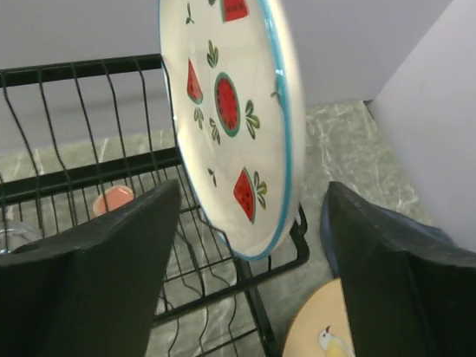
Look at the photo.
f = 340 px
Is the bird plate at <320, 331> less than 0.67 m from where the fingers end? Yes or no?
Yes.

In order to align with the white plate at <231, 28>, should the arm translate left or right?
Left.

